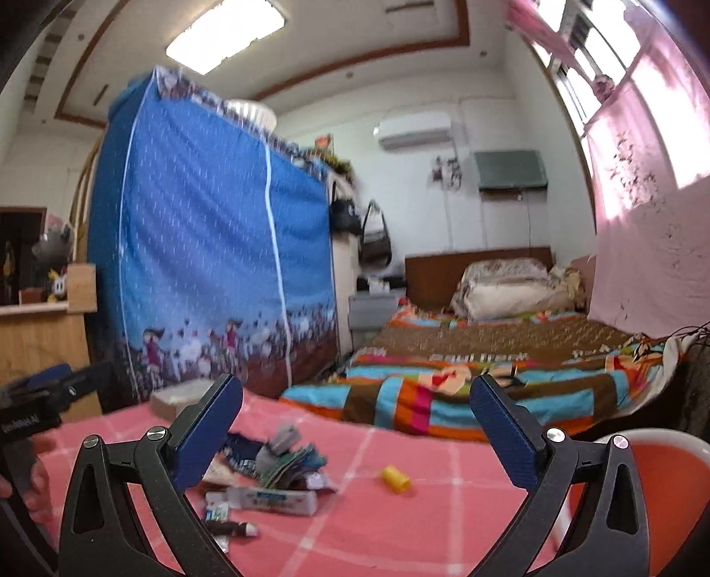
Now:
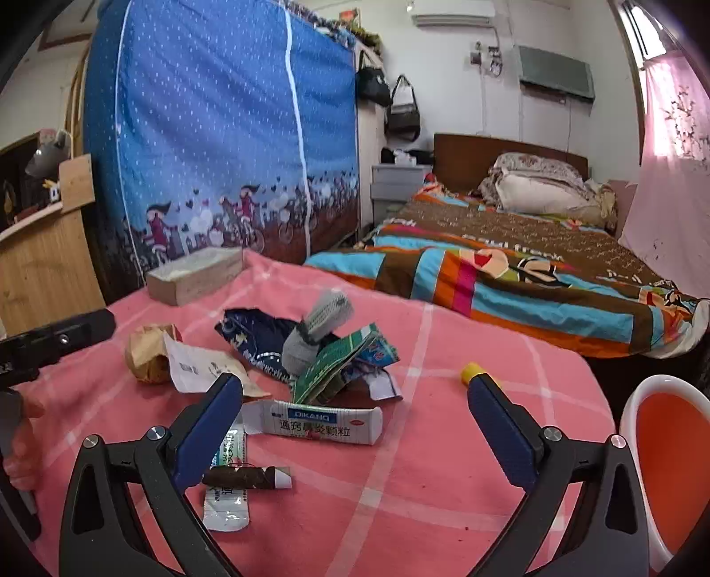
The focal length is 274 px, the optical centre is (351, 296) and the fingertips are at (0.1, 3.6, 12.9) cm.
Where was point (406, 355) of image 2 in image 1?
[344, 464]
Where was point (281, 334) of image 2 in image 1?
[255, 449]
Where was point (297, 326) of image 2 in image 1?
[265, 444]
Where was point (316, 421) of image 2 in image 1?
[274, 499]
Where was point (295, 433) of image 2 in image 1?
[262, 507]
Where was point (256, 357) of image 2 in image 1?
[238, 464]
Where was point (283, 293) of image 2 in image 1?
[259, 421]
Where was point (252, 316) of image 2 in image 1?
[235, 437]
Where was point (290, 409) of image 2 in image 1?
[258, 492]
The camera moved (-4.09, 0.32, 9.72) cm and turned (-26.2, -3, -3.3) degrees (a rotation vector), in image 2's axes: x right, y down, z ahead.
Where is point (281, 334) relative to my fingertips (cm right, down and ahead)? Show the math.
Match in image 1: (255, 449)
Lens distortion: too large to triangulate
Depth by eye: about 19.4 cm
Right of the camera: about -5.2 cm
Down from the camera: about 2.8 cm
Offset = (right, down, depth) - fingertips = (-5.2, 2.8, 19.4) - (0.1, 3.6, 12.9) = (-5.3, -0.8, 6.5) cm
Between the fingers? no
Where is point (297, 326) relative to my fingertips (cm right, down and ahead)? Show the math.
Match in image 1: (265, 444)
Lens distortion: too large to triangulate
Depth by eye: about 17.9 cm
Right of the camera = (x - centre x) * depth / focal length = (297 - 351) * 17.9 / 274 = -3.5 cm
Down from the camera = (y - centre y) * depth / focal length = (326 - 296) * 17.9 / 274 = 2.0 cm
Offset = (right, down, depth) - fingertips = (-3.5, 2.0, 17.9) - (0.1, 3.6, 12.9) = (-3.6, -1.6, 5.0) cm
Between the fingers? no
